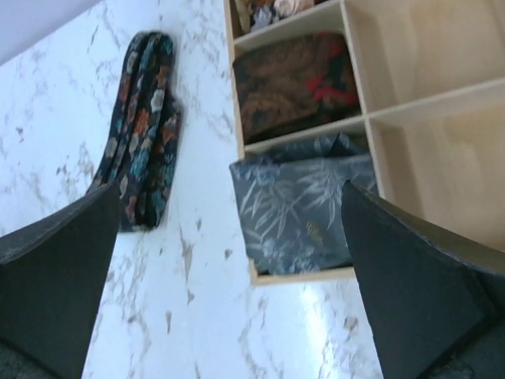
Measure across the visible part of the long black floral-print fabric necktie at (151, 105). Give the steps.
True size ≈ 21.9 cm
Edges: (120, 220), (170, 40)
Size in the image = √((170 - 120)² + (220 - 40)²) = 187 px
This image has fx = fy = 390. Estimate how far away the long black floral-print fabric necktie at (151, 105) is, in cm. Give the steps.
Distance from the camera = focal length × true size / size in the image = 390 × 21.9 / 187 = 45.7 cm
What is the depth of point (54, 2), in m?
0.596
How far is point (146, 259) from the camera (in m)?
0.435
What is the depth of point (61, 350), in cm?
9.9
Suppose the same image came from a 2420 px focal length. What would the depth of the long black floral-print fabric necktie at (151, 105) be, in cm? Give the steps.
Distance from the camera = focal length × true size / size in the image = 2420 × 21.9 / 187 = 283.4 cm
